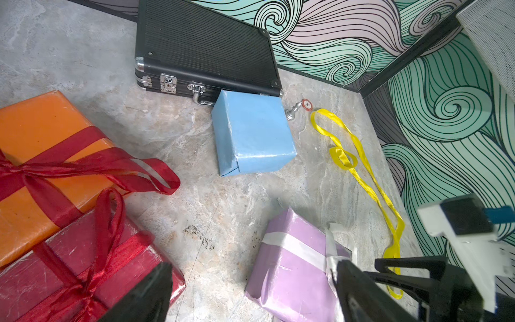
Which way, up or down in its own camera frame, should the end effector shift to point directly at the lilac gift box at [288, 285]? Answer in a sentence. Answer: In this camera frame, the fingers aim at the lilac gift box at [288, 285] once they move down.
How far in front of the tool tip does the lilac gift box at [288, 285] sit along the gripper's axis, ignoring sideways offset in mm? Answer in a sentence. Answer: Along the gripper's pointing direction, the lilac gift box at [288, 285] lies ahead of the fingertips by 90 millimetres.
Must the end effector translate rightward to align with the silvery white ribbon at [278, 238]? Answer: yes
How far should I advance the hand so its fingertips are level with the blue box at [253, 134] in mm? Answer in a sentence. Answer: Ignoring sideways offset, the blue box at [253, 134] is ahead of the fingertips along the gripper's axis by 243 millimetres.
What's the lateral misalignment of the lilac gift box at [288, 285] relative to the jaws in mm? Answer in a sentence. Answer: Measured left/right from the fingertips, the lilac gift box at [288, 285] sits 48 millimetres to the right.
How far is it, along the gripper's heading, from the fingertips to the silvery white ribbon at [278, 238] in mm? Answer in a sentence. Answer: The remaining forward travel before the fingers are even with the silvery white ribbon at [278, 238] is 141 millimetres.
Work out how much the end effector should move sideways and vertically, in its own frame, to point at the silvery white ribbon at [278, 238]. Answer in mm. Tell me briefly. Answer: Shift 37 millimetres to the right and 137 millimetres down.
